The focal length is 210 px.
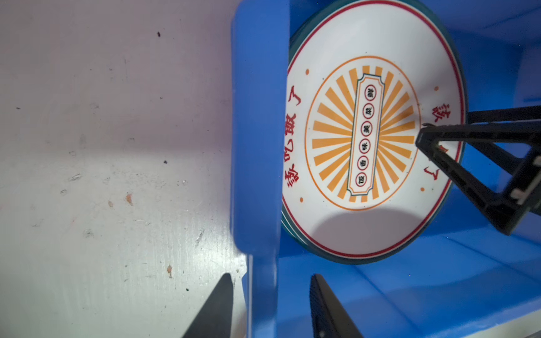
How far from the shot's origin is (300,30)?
0.463ft

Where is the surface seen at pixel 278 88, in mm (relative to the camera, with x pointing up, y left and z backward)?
(27, -3, -77)

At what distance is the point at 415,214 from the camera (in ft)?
0.673

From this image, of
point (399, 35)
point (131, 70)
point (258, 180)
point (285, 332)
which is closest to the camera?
point (258, 180)

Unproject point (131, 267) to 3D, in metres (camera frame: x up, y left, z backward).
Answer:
(-0.072, 0.108, -0.165)

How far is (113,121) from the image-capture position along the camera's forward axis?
0.146m

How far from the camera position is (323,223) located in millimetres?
177

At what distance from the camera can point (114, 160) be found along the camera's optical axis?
0.150 m

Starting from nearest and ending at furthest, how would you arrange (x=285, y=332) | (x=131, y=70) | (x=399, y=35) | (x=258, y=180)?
(x=258, y=180) < (x=285, y=332) < (x=131, y=70) < (x=399, y=35)

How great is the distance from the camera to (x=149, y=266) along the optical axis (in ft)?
0.552

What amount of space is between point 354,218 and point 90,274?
21.6cm

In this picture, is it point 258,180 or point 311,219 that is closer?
point 258,180

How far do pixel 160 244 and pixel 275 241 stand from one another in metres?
0.124

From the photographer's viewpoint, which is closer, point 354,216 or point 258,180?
point 258,180

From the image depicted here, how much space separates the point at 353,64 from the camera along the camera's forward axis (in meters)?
0.166

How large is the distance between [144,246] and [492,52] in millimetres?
401

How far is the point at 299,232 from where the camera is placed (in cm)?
16.0

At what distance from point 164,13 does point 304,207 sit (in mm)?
165

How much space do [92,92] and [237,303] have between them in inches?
7.64

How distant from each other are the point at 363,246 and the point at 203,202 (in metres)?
0.143

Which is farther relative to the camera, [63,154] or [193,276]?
[193,276]

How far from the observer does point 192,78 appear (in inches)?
6.14

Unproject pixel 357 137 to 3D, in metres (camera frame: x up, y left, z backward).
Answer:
(0.025, -0.076, -0.182)
